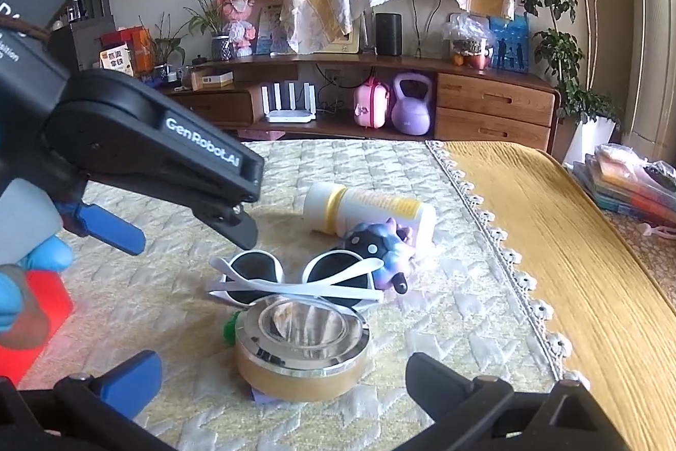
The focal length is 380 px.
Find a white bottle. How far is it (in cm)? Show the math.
Pixel: (334, 209)
Endpoints: (304, 201), (433, 230)
Size in pixels = sqrt((433 - 304)^2 + (230 - 201)^2) = 132 px
Real size ≈ 10.9 cm
Depth = focal length * real size / size in pixels = 380 * 10.9 / 132 = 31.4 cm
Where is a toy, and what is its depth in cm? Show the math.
Pixel: (383, 241)
Endpoints: (361, 223), (406, 277)
Size in pixels = sqrt((406 - 361)^2 + (277 - 223)^2) = 70 px
Real size ≈ 4.8 cm
Depth = focal length * real size / size in pixels = 380 * 4.8 / 70 = 26.1 cm
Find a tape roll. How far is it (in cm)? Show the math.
Pixel: (300, 349)
Endpoints: (235, 344), (366, 354)
Size in pixels = sqrt((366 - 235)^2 + (354 - 344)^2) = 131 px
Real size ≈ 6.9 cm
Depth = focal length * real size / size in pixels = 380 * 6.9 / 131 = 20.0 cm
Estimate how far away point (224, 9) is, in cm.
162.5
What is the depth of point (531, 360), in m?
0.204
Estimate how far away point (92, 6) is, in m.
1.819
